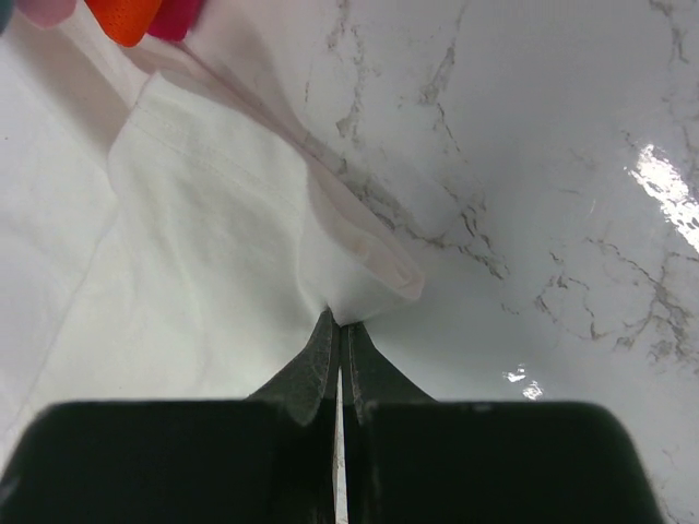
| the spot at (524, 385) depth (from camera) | 13.3 centimetres |
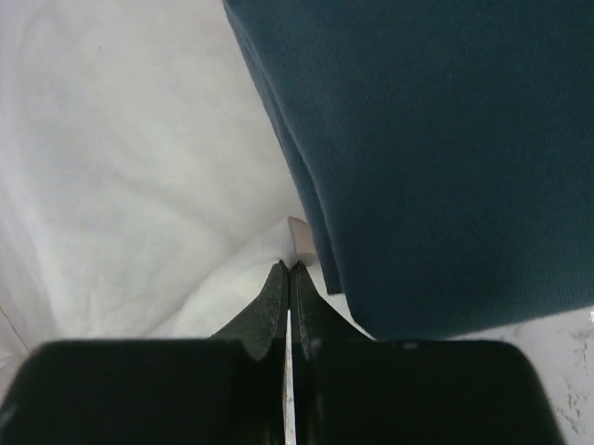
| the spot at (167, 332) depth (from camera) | 29.7 centimetres |
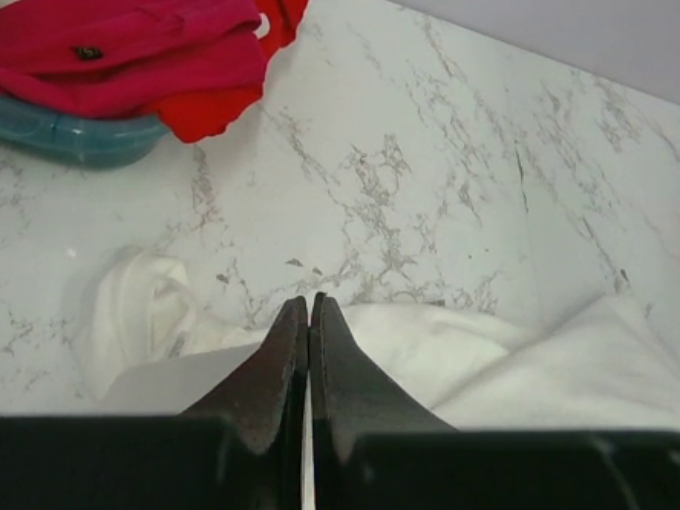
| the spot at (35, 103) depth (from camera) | 37.6 centimetres |
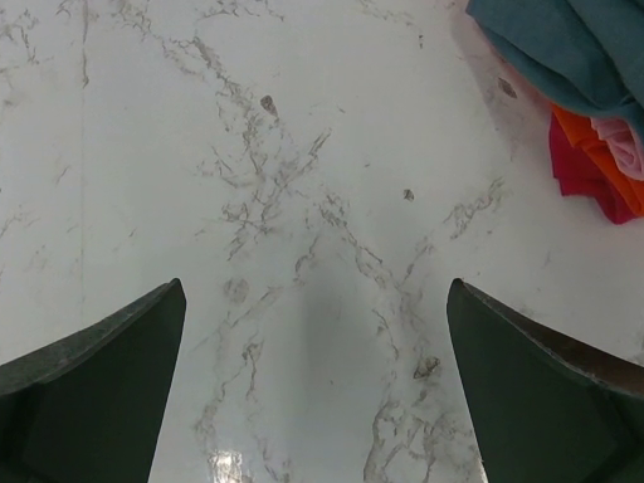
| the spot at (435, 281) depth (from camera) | 22.8 centimetres |
